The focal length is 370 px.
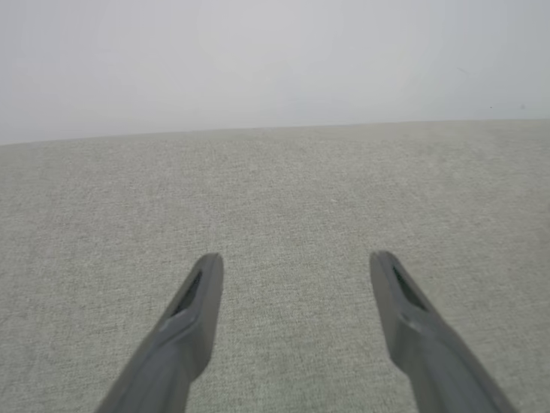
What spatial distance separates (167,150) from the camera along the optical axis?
1.209 ft

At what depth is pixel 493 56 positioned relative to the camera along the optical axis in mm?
581

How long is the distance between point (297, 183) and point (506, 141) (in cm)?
23.7

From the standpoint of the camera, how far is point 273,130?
0.408 meters

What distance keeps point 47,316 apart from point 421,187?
0.872ft

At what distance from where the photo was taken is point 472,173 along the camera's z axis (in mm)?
310

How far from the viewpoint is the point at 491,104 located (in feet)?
2.083

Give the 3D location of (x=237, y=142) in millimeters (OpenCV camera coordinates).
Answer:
(-39, -66, 381)

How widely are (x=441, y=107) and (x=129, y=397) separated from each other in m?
0.668

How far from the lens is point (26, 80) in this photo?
1.588ft

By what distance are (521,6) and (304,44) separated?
34.8 cm

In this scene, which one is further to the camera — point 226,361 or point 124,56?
point 124,56

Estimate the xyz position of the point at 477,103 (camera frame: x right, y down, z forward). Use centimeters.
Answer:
(35.5, -18.2, 63.0)

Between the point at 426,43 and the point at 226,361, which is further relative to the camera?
the point at 426,43

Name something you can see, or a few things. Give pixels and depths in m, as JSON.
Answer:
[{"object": "plain light wall", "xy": [196, 37], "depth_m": 0.491}]

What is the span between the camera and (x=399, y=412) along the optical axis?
0.531 feet

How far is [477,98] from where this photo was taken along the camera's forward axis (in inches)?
24.59

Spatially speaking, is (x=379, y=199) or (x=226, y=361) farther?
(x=379, y=199)
